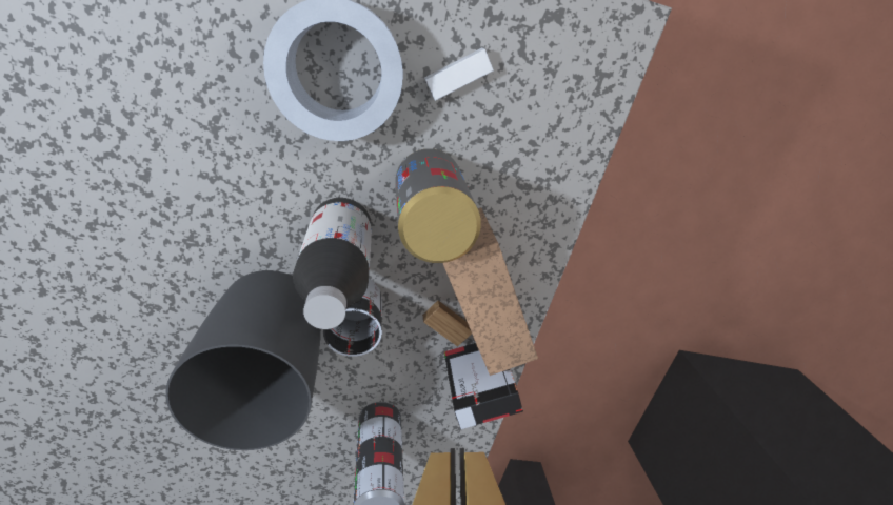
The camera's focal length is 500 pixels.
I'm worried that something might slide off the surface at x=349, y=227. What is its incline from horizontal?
90 degrees
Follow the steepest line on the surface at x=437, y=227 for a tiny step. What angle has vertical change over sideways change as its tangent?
0 degrees
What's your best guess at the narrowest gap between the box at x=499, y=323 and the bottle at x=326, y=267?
6 cm
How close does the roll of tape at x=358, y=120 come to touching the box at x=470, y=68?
2 cm
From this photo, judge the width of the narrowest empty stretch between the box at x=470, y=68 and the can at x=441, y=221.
5 cm
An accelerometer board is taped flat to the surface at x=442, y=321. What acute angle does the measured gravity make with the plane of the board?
90 degrees
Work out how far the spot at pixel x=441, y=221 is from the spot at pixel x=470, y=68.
15 cm
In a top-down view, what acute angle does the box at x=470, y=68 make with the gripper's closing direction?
24 degrees
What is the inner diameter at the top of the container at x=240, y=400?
11 cm
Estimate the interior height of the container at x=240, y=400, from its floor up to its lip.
14 cm
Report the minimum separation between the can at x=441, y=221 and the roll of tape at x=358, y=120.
5 cm
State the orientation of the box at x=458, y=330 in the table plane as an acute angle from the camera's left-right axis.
44 degrees
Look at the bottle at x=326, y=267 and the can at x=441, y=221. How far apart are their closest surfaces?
4 cm
